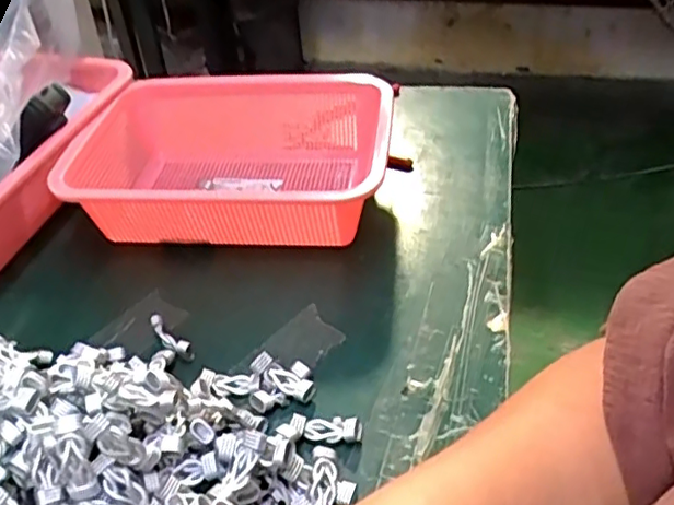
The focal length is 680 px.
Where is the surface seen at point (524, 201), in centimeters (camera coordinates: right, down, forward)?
(38.1, -10.3, 137.5)

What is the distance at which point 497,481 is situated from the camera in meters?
0.26

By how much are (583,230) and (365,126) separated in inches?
36.49

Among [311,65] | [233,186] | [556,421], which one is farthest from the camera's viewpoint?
[311,65]

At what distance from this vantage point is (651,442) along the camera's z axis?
0.905 feet

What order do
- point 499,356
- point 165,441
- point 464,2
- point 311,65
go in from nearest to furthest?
point 165,441, point 499,356, point 464,2, point 311,65

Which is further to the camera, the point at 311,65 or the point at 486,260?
the point at 311,65

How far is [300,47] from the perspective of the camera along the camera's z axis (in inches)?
87.26

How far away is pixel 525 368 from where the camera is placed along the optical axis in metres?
1.33

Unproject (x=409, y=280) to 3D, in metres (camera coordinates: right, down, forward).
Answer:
(0.056, 0.021, 0.519)

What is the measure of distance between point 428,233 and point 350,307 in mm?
104

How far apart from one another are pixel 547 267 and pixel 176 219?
1.17m

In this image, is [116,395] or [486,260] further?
[486,260]

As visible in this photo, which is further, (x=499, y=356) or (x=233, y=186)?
(x=233, y=186)

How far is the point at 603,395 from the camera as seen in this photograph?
0.30 meters

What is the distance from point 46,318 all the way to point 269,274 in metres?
0.17

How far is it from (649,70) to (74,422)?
2162mm

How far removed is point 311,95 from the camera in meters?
0.64

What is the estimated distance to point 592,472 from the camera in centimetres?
28.3

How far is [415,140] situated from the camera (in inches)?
25.60

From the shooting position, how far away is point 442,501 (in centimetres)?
24.8

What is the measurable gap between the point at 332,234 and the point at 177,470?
22.0cm

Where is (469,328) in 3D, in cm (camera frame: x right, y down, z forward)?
(9.4, 5.4, 47.8)
